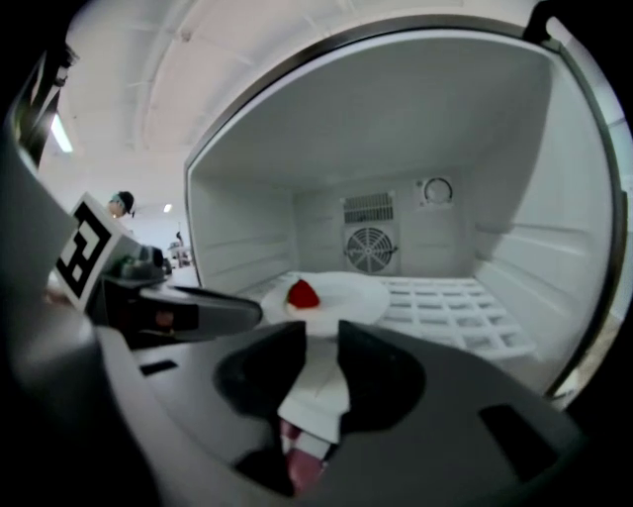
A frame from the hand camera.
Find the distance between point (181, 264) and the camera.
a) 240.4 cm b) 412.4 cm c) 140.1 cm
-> a
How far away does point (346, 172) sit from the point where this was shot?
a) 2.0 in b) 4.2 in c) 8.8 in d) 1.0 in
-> c
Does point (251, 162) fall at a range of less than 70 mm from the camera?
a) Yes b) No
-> b
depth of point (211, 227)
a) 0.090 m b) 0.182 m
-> b
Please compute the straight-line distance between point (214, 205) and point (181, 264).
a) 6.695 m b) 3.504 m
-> b
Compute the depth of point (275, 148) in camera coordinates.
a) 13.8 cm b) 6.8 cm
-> a
